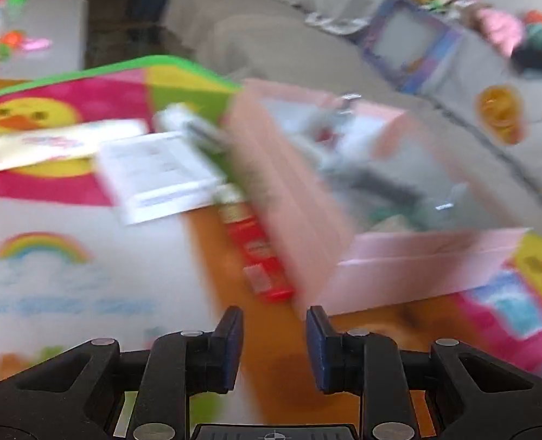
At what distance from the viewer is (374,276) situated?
23.5 centimetres

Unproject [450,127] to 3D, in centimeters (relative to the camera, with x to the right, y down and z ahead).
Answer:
(47.3, -24.6, 98.3)

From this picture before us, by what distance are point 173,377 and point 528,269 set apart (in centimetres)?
50.0

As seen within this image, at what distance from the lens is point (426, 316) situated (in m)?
0.280

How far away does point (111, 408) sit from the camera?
0.076 meters

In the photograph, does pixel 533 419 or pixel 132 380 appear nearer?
pixel 533 419

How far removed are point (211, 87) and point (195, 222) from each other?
0.777ft

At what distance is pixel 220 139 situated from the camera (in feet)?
1.117

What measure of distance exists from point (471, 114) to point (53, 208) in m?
1.153

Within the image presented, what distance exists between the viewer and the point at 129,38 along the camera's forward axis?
5.470 feet

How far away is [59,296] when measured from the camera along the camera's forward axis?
192 mm

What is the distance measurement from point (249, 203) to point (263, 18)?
1.152 meters

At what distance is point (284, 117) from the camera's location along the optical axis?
37.2cm

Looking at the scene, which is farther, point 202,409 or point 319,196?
point 319,196

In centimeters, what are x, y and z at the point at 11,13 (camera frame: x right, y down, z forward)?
(-70.0, -55.5, 82.6)

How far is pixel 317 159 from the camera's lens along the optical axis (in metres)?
0.353

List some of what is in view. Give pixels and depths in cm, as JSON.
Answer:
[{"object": "play mat", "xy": [44, 272], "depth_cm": 19.8}, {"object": "pink box", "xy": [381, 196], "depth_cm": 35.3}, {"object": "red packet", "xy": [256, 250], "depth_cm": 26.1}, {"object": "white leaflet", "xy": [158, 174], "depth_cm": 26.2}]

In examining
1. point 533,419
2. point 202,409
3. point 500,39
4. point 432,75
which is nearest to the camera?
point 533,419
